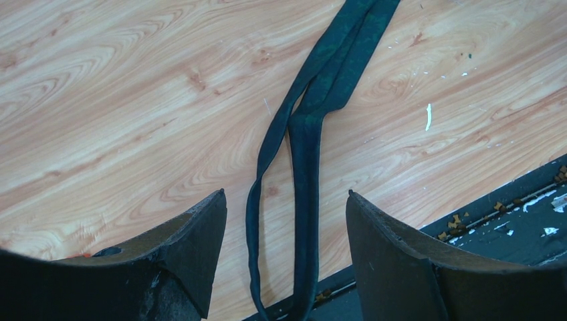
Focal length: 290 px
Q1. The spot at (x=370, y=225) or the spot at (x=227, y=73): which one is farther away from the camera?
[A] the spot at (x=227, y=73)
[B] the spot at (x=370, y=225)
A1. [A] the spot at (x=227, y=73)

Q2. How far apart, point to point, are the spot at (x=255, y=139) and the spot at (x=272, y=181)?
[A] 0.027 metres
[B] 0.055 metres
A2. [B] 0.055 metres

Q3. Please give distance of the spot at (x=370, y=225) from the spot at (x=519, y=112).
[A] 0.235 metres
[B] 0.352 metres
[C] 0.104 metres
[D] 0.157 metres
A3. [B] 0.352 metres

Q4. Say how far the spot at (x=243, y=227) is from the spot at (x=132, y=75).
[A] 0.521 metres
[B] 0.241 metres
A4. [B] 0.241 metres

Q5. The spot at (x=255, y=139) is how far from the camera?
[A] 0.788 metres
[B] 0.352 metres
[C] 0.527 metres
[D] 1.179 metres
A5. [B] 0.352 metres

